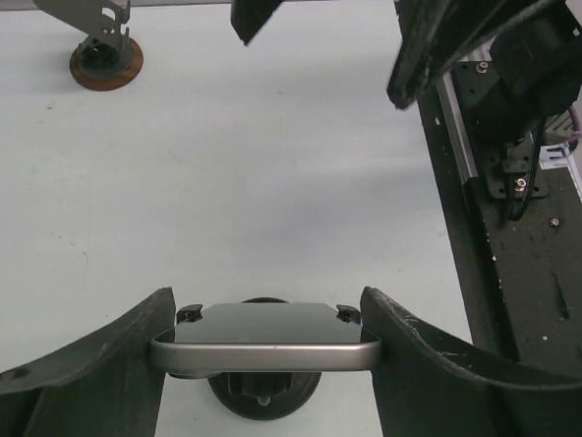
Query: Are my fingertips within 0.6 in of the phone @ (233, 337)?
Result: Nope.
